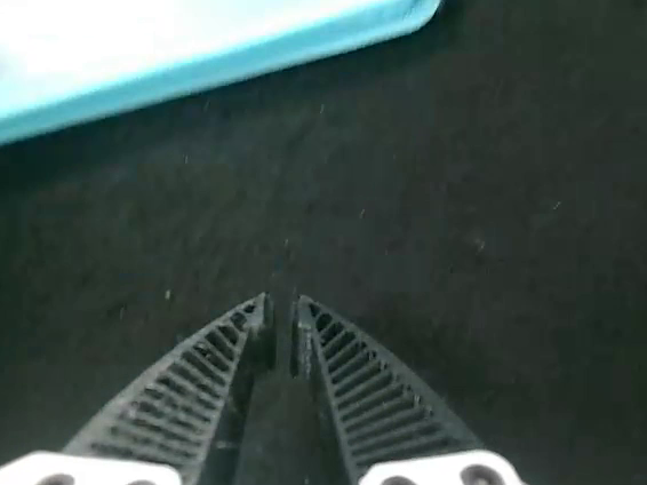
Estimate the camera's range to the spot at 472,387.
~16.4 centimetres
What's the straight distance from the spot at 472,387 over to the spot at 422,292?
~3.3 centimetres
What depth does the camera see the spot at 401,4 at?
~18.1 centimetres
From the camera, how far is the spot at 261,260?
~16.7 centimetres
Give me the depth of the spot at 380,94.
~18.8 centimetres
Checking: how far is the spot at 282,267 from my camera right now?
~16.7 centimetres
